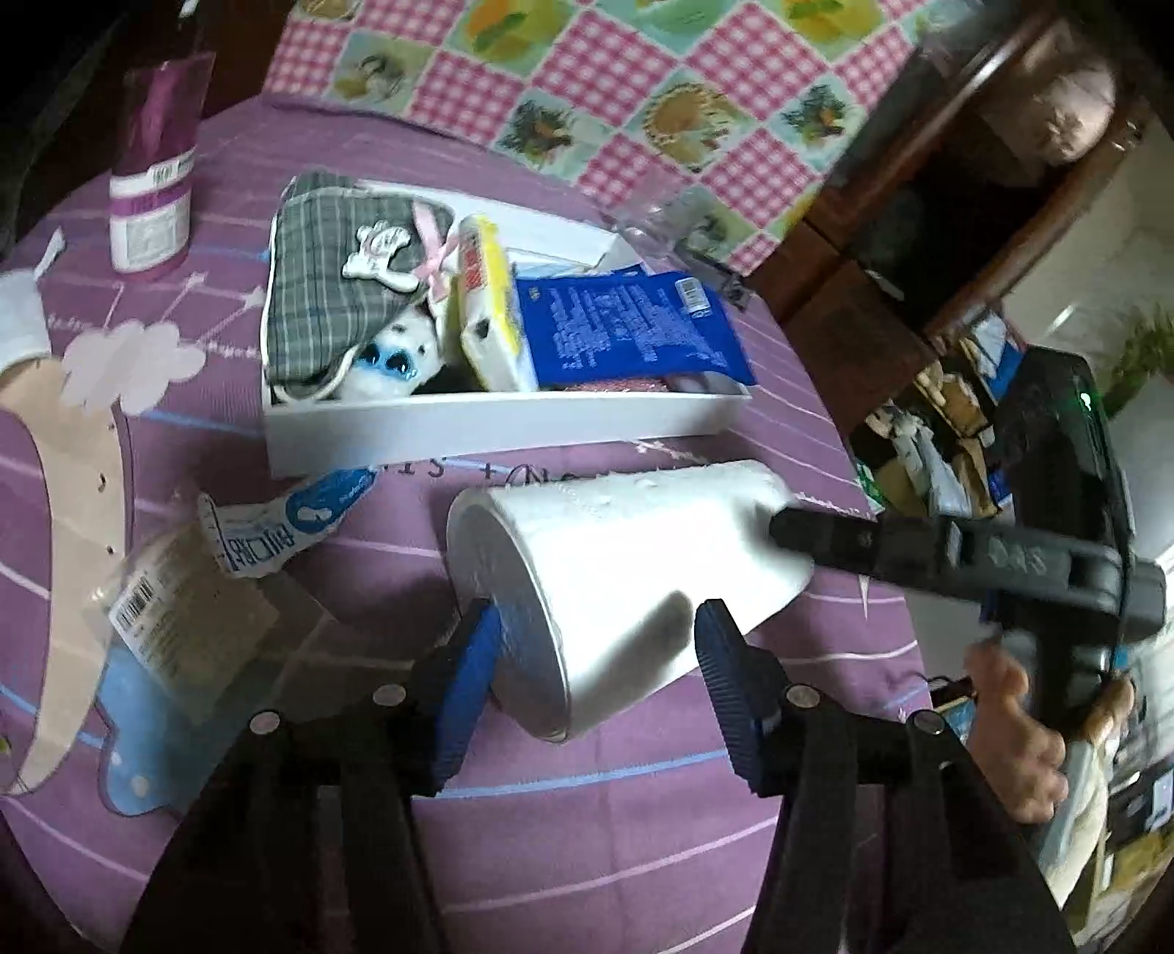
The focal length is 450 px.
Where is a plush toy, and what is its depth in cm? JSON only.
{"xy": [401, 356], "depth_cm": 15.9}
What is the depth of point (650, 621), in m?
0.127
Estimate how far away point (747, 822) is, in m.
0.160
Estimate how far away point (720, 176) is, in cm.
46.4
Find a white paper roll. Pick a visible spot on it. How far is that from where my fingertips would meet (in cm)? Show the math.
Where the fingertips would meet: pixel (595, 610), depth ≈ 13.1 cm
White paper roll: pixel (596, 574), depth ≈ 12.1 cm
Ahead = object depth - fingertip depth = 12.1 - 13.1 = -1.0 cm
Right of the fingertips ≈ 0.0 cm
Down from the fingertips ≈ -1.3 cm
Distance = sqrt(ahead^2 + right^2 + down^2) = sqrt((-1.0)^2 + 0.0^2 + (-1.3)^2) = 1.6 cm
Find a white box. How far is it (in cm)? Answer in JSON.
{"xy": [323, 435], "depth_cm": 13.5}
